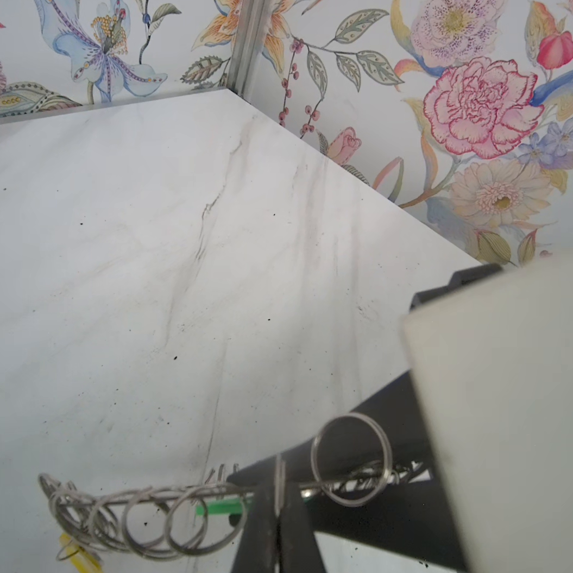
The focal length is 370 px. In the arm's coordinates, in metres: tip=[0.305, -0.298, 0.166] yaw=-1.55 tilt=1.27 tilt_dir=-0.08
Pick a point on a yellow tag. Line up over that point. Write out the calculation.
Yellow tag: pixel (84, 565)
Where the gripper would land: (273, 510)
Error right in the image ≈ -0.056 m
Error up in the image ≈ 0.015 m (measured in the arm's xy plane; from this camera angle, the point appears below the landing spot)
Image right, in the arm's axes = (cos(yaw), sin(yaw)) = (cos(-1.55), sin(-1.55)) = (0.021, -1.000)
Image up, in the arm's axes = (-sin(yaw), cos(yaw)) = (1.000, 0.021)
Move = error right * image right + error up * image up = -0.056 * (0.021, -1.000) + 0.015 * (1.000, 0.021) = (0.014, 0.056) m
New position = tip + move = (0.305, -0.298) + (0.014, 0.056) = (0.319, -0.242) m
Length of the move = sqrt(0.014^2 + 0.056^2) = 0.058 m
Lined up before moving (within 0.02 m)? 0.058 >= 0.02, so no
